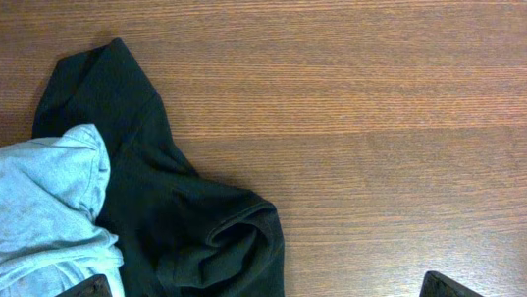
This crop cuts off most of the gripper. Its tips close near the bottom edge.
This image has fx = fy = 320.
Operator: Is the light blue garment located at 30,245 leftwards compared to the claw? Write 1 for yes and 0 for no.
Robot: 1
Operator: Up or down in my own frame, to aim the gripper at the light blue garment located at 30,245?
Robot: down
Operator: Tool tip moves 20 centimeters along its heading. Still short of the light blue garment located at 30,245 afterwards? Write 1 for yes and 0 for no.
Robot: 0
